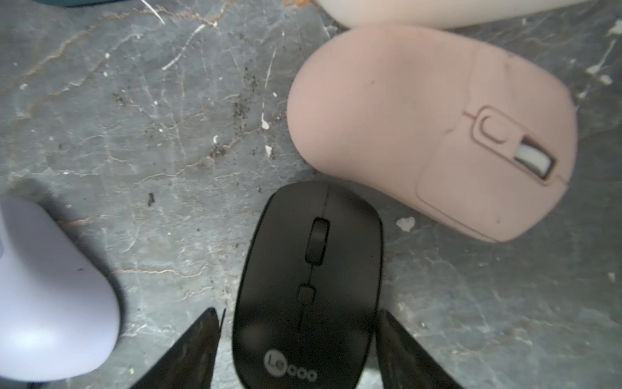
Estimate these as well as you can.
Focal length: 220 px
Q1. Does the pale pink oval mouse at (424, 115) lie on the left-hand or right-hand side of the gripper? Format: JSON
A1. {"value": "right"}

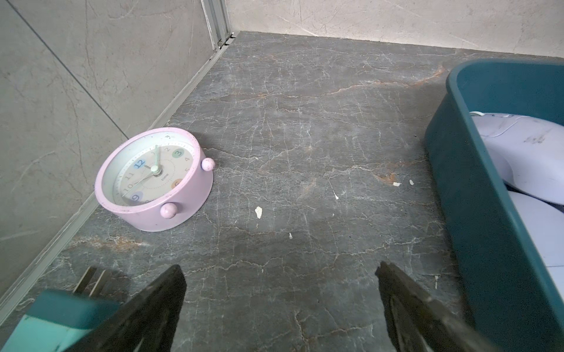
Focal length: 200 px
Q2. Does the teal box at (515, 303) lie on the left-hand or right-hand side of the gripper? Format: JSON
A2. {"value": "right"}

